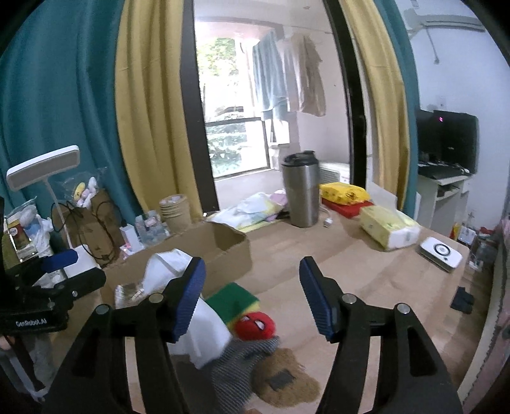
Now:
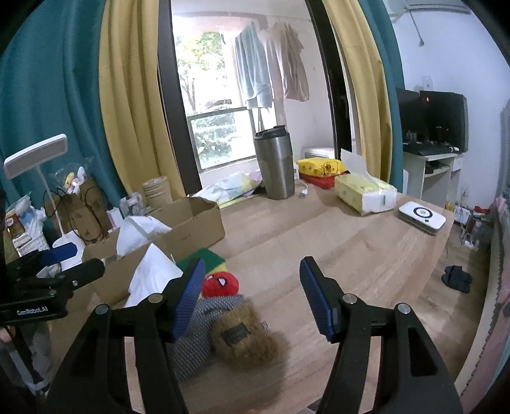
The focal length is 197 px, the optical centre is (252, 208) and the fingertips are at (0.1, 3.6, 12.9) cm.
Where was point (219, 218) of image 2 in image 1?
[248, 252]
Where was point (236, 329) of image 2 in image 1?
[280, 375]
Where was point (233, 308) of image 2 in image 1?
[273, 352]
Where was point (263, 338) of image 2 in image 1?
[306, 381]
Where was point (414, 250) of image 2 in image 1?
[433, 288]
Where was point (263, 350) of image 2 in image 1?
[307, 393]
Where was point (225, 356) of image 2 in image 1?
[271, 401]
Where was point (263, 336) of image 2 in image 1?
[305, 379]
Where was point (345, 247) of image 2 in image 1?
[372, 286]
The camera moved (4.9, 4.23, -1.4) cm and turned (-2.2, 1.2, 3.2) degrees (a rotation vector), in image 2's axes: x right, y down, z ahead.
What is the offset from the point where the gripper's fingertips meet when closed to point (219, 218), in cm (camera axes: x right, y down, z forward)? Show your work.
Same point in image 1: (248, 252)
Lens distortion: small
Without the rotation = (248, 252) rotated by (2.2, -1.2, -3.2) degrees = (246, 244)
Disparity in x = 246 − 219 = 27 px
Pixels from centre = 246 − 252 = -6 px
Depth = (focal length × move right − pixels from centre × move ahead) ÷ disparity = (197 × 4.9 − (-6) × (-1.4)) ÷ 27 = (965.3 − 8.4) ÷ 27 = 956.9 ÷ 27 = 35.4 cm
Right of the camera ≈ -5.9 cm
Down from the camera ≈ 2.0 cm
From the fingertips = (right, down, depth) − fingertips = (-5.9, 2.0, 35.4) − (0.1, 3.6, 12.9) = (-6.0, -1.6, 22.5) cm
Would closing now pinch that exact spot? no
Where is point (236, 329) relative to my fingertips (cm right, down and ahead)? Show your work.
Same point in image 1: (280, 375)
Lens distortion: too large to triangulate
Depth by eye ≈ 15.8 cm
Right of the camera ≈ -1.4 cm
Down from the camera ≈ 11.4 cm
From the fingertips = (right, down, depth) − fingertips = (-1.4, 11.4, 15.8) − (0.1, 3.6, 12.9) = (-1.5, 7.8, 2.9) cm
Would closing now pinch that exact spot? no
